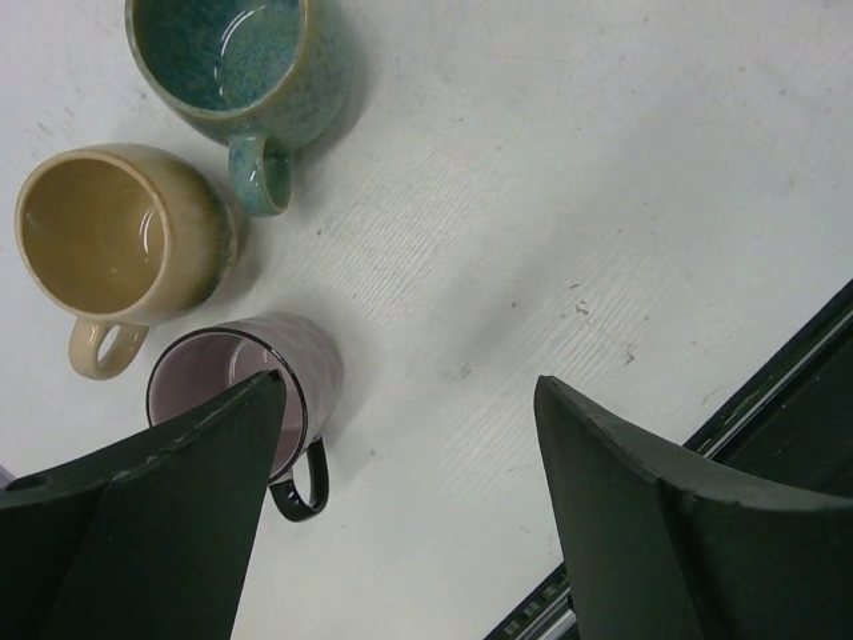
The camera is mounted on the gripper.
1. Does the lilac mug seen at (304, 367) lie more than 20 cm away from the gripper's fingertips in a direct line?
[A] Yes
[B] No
[B] No
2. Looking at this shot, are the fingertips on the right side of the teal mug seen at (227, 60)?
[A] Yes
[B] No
[A] Yes
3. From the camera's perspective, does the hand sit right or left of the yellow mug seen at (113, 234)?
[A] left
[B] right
[B] right
